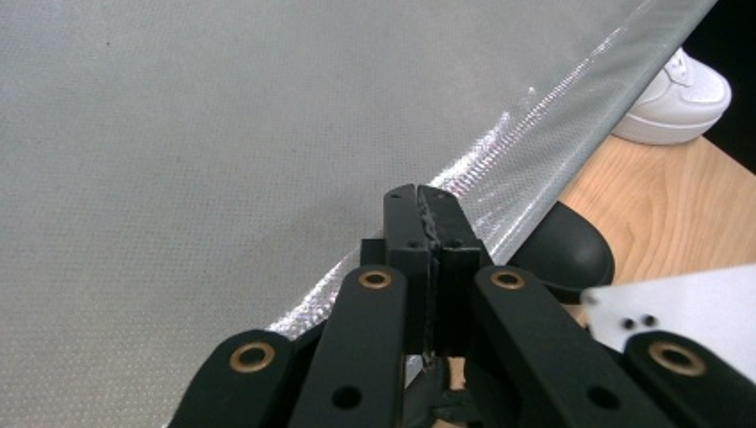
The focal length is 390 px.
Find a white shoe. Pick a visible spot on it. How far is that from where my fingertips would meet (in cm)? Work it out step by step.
Where the fingertips would meet: pixel (412, 220), depth ≈ 11.2 cm
White shoe: pixel (682, 104), depth ≈ 40.0 cm
Forward = object depth − fingertip depth = 40.0 − 11.2 = 28.8 cm
Right of the fingertips ≈ 30.7 cm
Down from the fingertips ≈ -11.7 cm
Straight-line distance = √(forward² + right² + down²) = √(28.8² + 30.7² + (-11.7)²) = 43.7 cm
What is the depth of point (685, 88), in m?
0.397
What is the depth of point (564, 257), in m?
0.340
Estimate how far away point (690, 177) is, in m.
0.430
